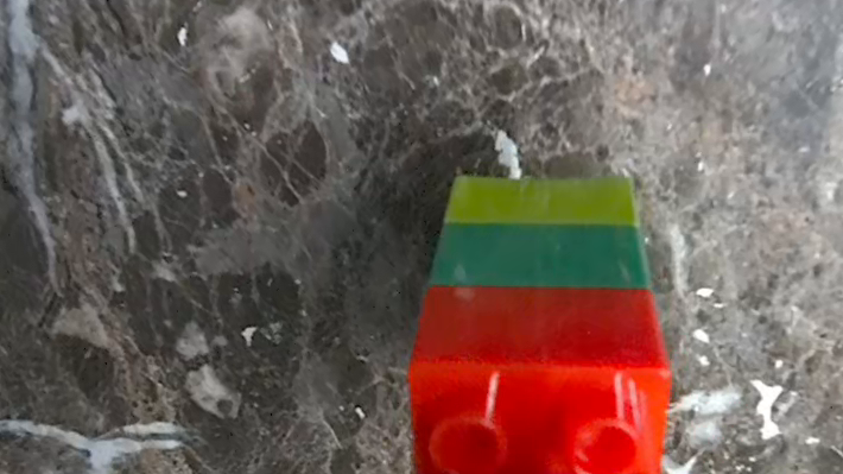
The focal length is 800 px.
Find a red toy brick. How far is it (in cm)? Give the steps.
Pixel: (538, 371)
Edges: (409, 381), (668, 387)
Size in pixels = sqrt((668 - 409)^2 + (387 - 381)^2) = 259 px
Physical size ≈ 3.1 cm
Distance = focal length * physical size / size in pixels = 800 * 3.1 / 259 = 9.6 cm
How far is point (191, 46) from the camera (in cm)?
17.4
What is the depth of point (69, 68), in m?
0.178
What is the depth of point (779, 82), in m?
0.172
